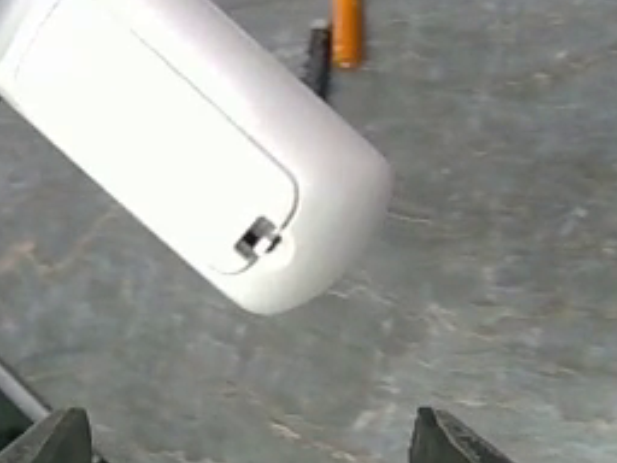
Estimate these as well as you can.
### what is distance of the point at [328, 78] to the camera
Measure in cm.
40.1 centimetres

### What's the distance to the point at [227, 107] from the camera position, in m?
0.181 metres

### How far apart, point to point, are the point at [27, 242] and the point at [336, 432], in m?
0.261 metres

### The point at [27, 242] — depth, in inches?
21.0 inches

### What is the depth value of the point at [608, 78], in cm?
31.5 centimetres

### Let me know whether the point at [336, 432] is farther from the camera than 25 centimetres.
Yes

